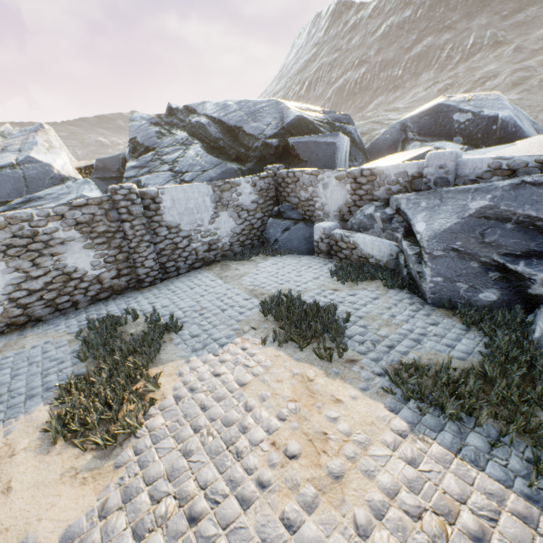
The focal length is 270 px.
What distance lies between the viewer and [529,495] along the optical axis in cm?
283

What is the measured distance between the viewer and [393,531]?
268 cm

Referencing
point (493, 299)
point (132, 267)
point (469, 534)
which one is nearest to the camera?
point (469, 534)

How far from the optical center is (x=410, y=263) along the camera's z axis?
698 centimetres

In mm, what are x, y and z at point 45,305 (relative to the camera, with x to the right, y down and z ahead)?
(-6249, 950, 7504)

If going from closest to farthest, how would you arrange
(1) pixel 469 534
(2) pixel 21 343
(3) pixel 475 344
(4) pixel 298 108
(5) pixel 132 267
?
(1) pixel 469 534 < (3) pixel 475 344 < (2) pixel 21 343 < (5) pixel 132 267 < (4) pixel 298 108

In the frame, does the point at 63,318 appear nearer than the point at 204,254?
Yes

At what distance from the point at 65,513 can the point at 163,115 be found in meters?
20.1

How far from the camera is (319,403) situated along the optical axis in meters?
4.14

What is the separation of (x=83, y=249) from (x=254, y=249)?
226 inches

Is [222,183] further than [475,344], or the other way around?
[222,183]

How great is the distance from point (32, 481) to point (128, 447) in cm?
114

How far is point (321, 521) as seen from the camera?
281 cm

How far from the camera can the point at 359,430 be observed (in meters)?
3.68

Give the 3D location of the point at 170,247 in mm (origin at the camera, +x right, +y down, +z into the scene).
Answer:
(-3443, -828, 9297)

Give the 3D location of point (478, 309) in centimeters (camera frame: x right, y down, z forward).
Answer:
(440, 80, 576)

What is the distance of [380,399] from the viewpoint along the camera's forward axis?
4102mm

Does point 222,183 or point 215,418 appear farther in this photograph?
point 222,183

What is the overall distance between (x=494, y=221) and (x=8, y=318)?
1181 cm

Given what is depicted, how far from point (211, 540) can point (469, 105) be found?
18950 mm

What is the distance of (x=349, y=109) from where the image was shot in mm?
68000

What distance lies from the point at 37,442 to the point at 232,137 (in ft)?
48.7

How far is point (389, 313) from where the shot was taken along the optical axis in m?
6.18
